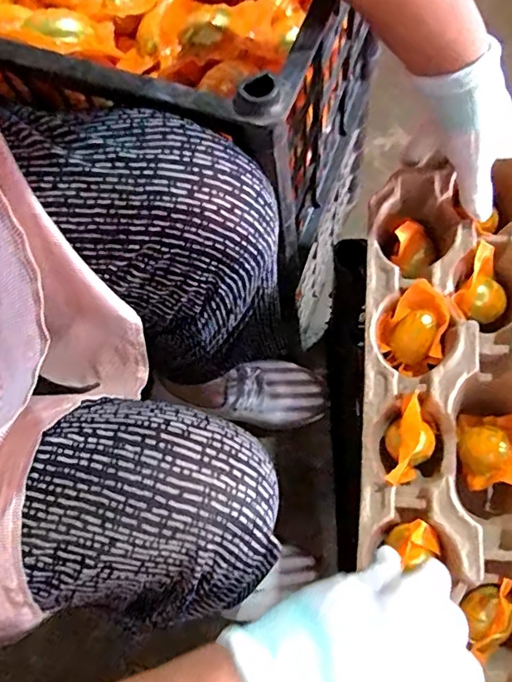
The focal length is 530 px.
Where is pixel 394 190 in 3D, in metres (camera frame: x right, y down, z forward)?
(0.123, -0.130, 0.470)

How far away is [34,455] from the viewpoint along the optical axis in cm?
28.8

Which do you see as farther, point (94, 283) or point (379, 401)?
point (379, 401)

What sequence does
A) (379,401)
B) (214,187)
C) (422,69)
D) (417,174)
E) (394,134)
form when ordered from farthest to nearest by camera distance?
(394,134), (417,174), (379,401), (422,69), (214,187)

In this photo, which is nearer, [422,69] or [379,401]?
[422,69]

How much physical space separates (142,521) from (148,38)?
383mm

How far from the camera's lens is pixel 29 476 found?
0.922 ft

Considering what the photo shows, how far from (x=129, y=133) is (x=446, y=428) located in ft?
1.049

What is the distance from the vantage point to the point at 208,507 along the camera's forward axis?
270 millimetres

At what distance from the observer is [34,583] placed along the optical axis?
279 mm

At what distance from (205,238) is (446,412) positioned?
0.765 feet

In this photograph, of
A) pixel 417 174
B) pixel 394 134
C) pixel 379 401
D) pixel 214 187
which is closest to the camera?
pixel 214 187

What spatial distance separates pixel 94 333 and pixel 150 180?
11.1cm

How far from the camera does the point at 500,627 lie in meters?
0.358

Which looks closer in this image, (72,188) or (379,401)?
(72,188)

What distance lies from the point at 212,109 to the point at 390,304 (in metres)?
0.216

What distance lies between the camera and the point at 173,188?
12.41 inches

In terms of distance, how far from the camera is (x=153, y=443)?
27.9cm

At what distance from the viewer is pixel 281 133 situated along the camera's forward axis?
33.9cm

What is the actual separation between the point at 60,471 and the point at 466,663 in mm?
253

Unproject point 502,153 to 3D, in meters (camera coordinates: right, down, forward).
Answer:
(0.195, -0.146, 0.416)

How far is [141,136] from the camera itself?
0.325 meters

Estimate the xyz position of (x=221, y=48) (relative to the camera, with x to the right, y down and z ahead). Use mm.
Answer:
(-23, -210, 406)
